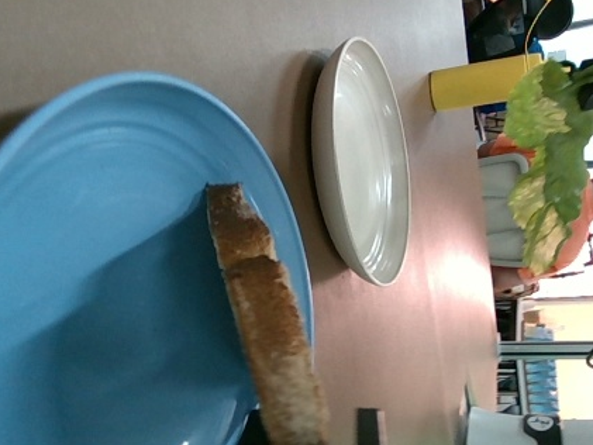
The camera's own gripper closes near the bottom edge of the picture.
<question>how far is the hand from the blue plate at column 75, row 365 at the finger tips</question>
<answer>8.1 centimetres</answer>
